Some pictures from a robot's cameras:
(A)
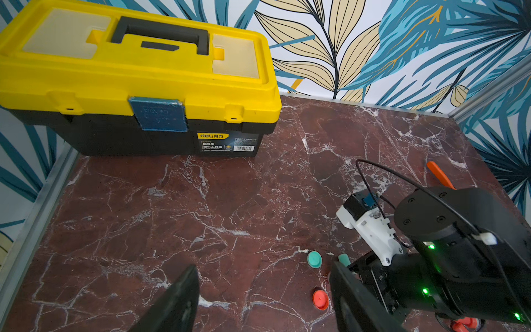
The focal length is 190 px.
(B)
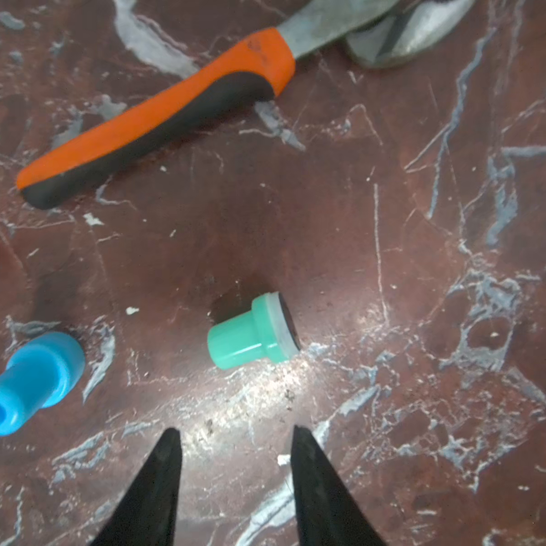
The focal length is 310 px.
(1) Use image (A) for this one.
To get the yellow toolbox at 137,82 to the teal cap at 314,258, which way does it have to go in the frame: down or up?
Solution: Down.
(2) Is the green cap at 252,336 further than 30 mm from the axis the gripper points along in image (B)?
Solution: No.
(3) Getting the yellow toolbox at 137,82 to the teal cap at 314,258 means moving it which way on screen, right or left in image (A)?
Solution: Right.
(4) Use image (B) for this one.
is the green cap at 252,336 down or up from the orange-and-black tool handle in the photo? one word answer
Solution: Down.
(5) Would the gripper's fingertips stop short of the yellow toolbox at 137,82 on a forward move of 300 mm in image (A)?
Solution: No.
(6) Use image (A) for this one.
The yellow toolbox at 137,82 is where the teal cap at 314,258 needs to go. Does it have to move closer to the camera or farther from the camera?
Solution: Closer.
